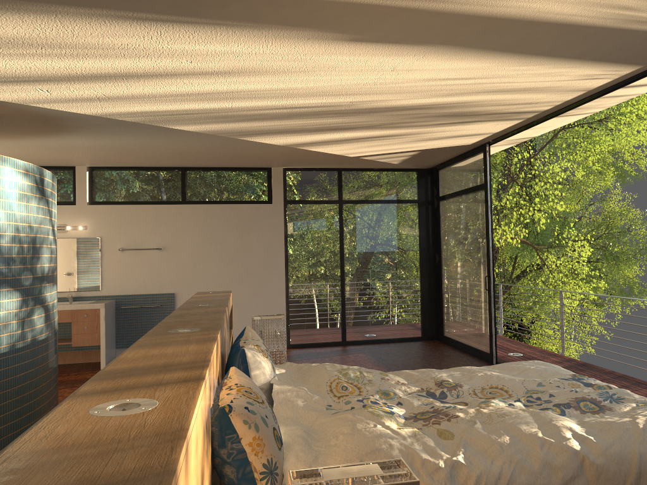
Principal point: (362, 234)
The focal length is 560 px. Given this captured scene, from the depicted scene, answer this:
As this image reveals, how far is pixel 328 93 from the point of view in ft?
9.53

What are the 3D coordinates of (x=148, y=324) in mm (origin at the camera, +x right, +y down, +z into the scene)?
(-2742, 1161, 7138)

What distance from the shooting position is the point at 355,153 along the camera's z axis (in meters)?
5.30

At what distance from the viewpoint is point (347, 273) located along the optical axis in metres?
7.83

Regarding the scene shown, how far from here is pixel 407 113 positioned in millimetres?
3828

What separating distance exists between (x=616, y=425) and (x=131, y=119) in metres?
2.55

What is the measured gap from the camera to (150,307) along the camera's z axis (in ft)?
23.2

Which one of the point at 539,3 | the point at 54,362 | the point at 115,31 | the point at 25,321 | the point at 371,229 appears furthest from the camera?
the point at 371,229

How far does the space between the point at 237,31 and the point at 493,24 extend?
3.45 feet

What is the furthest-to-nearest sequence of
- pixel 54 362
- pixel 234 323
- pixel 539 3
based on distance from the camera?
pixel 234 323, pixel 54 362, pixel 539 3

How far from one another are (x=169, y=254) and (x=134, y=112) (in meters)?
4.90

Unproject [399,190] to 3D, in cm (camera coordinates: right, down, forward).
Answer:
(52, -63, 804)

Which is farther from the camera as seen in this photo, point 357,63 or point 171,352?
point 357,63

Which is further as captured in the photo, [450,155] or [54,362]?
[450,155]

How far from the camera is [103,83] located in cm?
216

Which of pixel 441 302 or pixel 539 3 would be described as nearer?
pixel 539 3

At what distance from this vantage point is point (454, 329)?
7.37 m

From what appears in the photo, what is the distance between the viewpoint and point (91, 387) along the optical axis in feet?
4.64

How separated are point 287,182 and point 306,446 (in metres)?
5.99

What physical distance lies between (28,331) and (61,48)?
1.30 m

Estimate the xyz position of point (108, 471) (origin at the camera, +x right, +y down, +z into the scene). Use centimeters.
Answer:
(-39, 36, 85)

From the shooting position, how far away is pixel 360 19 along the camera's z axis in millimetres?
1974

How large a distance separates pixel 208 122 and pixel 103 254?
187 inches
